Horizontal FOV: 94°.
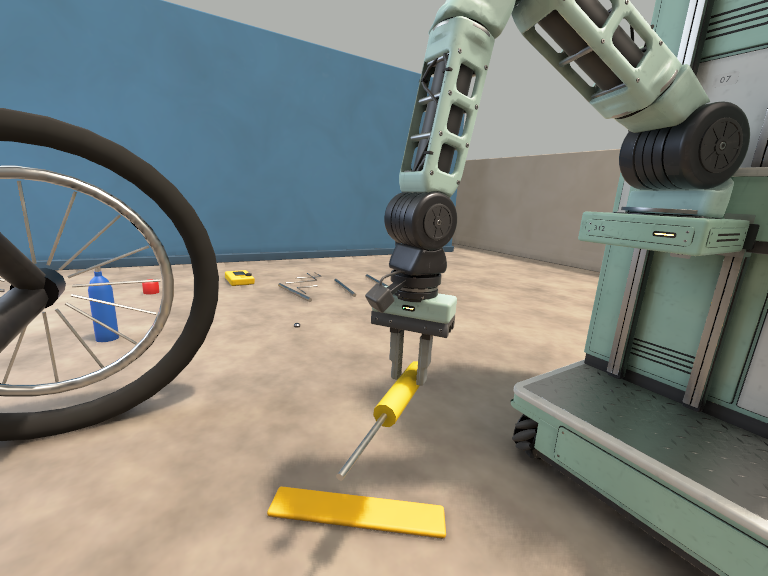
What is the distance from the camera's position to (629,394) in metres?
0.746

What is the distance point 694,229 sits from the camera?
482 millimetres

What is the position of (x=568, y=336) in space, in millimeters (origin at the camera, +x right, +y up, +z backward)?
(781, -205, -1517)

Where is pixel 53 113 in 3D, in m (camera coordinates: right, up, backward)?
(-1.852, 0.978, -2.007)

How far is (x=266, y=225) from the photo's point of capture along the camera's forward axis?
276.5 cm

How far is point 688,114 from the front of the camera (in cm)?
49.8

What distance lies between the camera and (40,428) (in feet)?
2.442

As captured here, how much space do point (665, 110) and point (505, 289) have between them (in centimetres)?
184.8

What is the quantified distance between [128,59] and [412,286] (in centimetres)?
263.8

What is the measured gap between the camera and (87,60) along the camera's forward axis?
2.029m

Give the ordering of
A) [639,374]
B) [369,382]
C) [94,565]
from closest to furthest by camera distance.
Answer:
[94,565] → [639,374] → [369,382]

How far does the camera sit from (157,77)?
220.9cm

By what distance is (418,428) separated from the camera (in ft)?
2.810

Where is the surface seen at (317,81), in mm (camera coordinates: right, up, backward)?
(-504, 1564, -2714)

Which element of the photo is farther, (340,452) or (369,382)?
(369,382)

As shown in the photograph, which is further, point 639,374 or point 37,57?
point 37,57

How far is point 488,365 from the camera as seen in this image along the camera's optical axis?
120.7cm

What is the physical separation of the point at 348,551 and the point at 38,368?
3.516 ft

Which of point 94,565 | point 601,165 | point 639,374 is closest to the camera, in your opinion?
point 94,565

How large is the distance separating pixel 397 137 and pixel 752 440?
3.071m

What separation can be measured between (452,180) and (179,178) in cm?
250.0

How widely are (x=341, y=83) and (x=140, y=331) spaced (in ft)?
7.796
